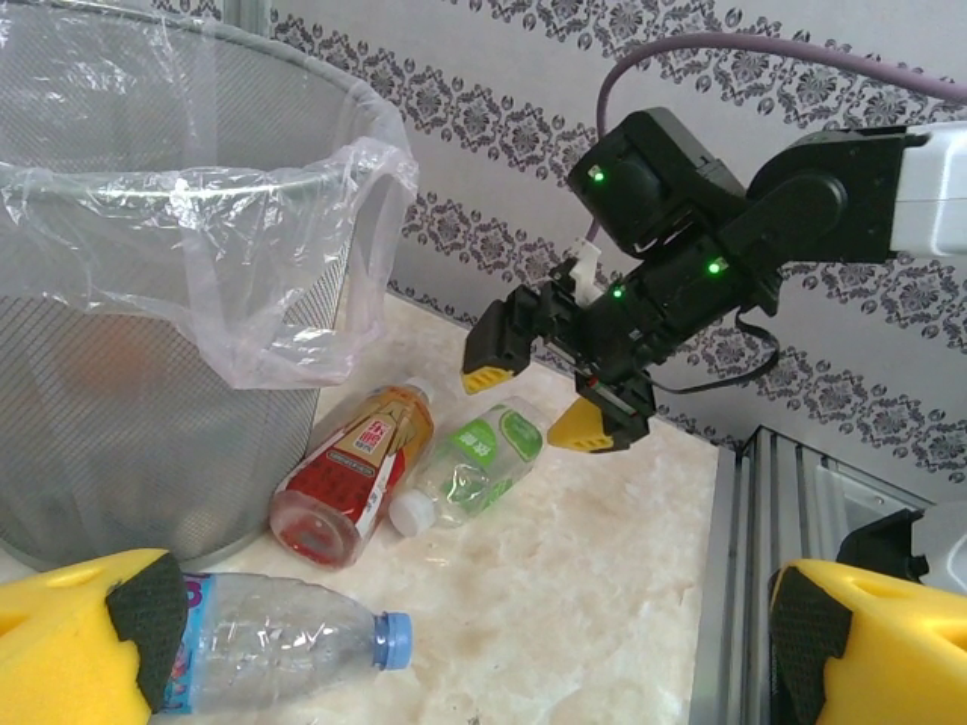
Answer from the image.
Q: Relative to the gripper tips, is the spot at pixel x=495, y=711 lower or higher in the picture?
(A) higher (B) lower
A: B
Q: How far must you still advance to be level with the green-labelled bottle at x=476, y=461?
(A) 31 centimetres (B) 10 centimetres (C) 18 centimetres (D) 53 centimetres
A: A
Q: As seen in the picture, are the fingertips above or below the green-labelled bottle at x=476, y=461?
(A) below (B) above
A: A
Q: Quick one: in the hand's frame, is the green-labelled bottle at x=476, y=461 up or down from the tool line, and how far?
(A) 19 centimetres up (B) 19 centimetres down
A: B
